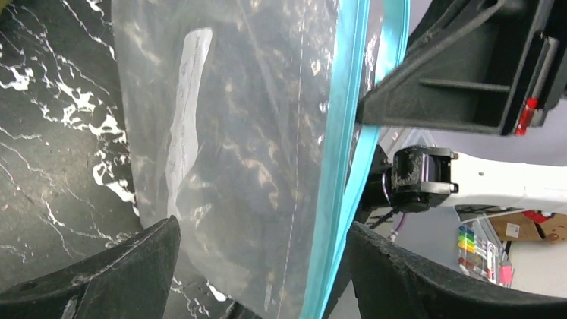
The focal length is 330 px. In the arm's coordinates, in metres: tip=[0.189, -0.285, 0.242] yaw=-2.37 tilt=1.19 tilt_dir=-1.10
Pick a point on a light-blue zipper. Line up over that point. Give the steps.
Light-blue zipper: at (338, 197)
Where the gripper would land: (128, 243)
Error right in the picture ~ 0.039 m
Error up in the picture ~ 0.015 m
Picture right, in the arm's axes = (cos(yaw), sin(yaw)) = (cos(-2.37), sin(-2.37)) = (-0.717, -0.697)
Picture up, in the arm's axes = (-sin(yaw), cos(yaw)) = (0.697, -0.717)
Move = error right * picture right + error up * picture up = 0.039 * (-0.717, -0.697) + 0.015 * (0.697, -0.717) = (-0.018, -0.038) m
Goal = tip + move = (0.189, -0.285) + (-0.018, -0.038) = (0.171, -0.323) m
Distance to move = sqrt((-0.018)**2 + (-0.038)**2) = 0.042 m
Lined up to begin with (within 0.02 m)? 0.042 >= 0.02, so no
